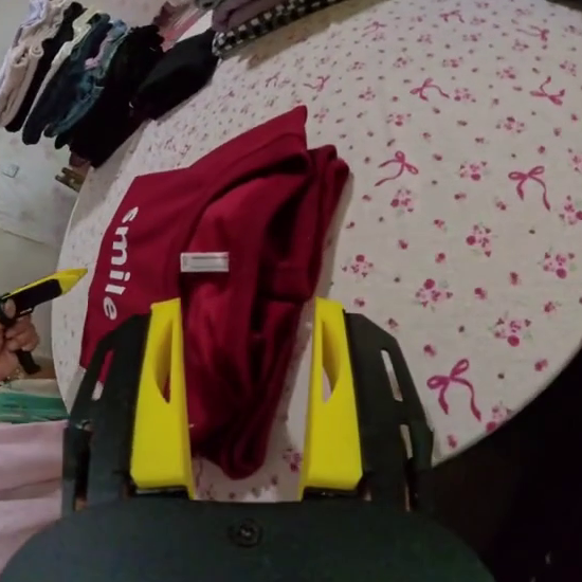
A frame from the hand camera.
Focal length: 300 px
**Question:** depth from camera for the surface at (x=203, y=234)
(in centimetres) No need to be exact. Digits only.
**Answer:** 26

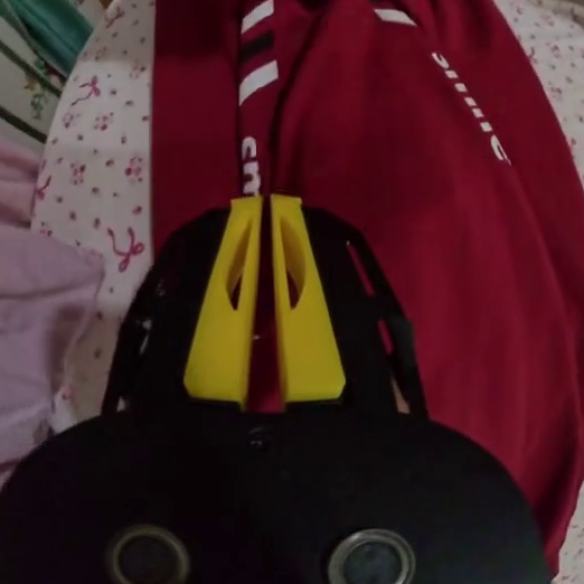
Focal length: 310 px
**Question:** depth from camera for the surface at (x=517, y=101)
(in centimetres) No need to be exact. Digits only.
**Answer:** 20

